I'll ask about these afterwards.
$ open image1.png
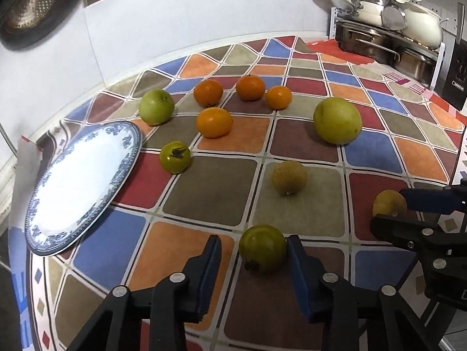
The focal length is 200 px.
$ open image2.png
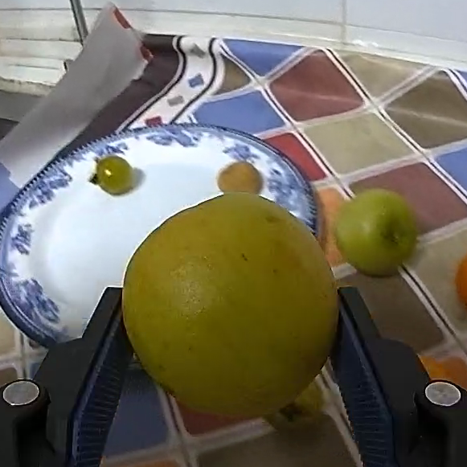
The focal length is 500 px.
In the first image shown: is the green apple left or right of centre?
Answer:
left
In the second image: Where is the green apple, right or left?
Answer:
right
